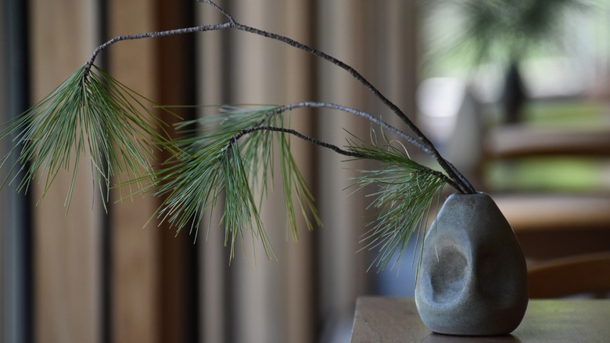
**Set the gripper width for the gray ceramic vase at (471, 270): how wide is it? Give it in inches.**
Close to 4.0 inches.

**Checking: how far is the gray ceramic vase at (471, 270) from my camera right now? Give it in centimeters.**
Roughly 104.4 centimeters from the viewpoint.

